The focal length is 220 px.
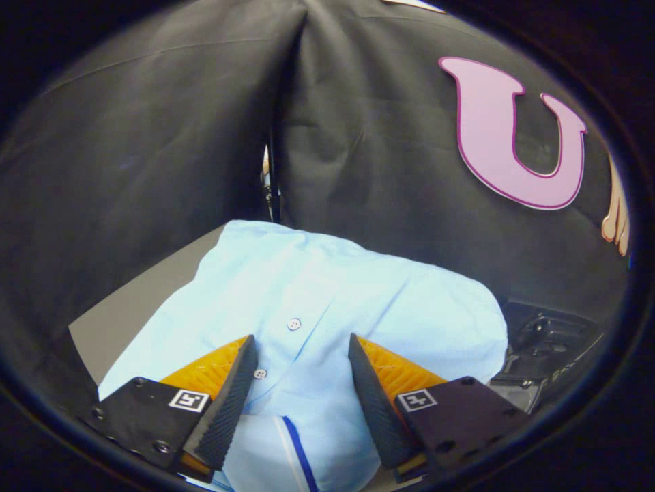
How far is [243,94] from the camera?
1.028 feet

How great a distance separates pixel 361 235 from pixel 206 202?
1.054 feet

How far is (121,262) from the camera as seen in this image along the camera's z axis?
28.2 centimetres

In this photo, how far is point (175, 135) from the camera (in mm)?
268

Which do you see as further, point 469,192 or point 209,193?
point 209,193

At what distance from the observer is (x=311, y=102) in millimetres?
340

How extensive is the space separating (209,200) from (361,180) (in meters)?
0.291

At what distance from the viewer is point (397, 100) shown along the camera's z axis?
0.271 meters

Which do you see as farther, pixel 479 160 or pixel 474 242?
pixel 474 242

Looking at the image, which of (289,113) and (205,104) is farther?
(289,113)

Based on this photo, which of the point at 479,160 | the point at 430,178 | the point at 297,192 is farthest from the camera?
the point at 297,192

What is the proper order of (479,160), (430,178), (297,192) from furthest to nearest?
(297,192) > (430,178) > (479,160)

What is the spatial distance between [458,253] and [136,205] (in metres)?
0.581

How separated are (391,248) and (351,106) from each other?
1.050ft

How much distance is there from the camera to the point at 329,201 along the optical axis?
18.01 inches

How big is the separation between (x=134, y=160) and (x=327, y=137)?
0.348 meters

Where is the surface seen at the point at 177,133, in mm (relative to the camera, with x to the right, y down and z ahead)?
(-247, -225, 269)

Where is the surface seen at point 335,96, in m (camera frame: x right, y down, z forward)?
(0.021, -0.307, 0.313)

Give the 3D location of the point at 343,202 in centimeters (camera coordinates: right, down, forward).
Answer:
(3.3, -10.0, 44.1)

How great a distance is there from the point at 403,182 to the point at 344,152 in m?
0.122

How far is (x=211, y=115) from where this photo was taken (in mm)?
296

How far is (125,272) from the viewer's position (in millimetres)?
294

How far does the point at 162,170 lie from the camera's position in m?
0.283
